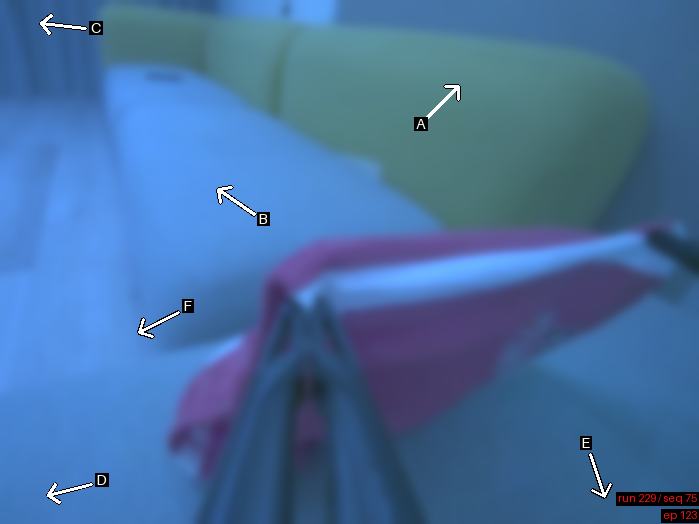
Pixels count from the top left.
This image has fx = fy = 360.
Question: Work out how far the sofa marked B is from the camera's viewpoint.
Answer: 63.3 cm.

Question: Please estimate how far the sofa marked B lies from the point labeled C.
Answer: 315.5 cm.

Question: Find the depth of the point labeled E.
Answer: 25.1 cm.

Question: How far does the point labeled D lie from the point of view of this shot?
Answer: 17.5 cm.

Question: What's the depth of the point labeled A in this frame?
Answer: 76.6 cm.

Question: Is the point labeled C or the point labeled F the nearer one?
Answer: The point labeled F.

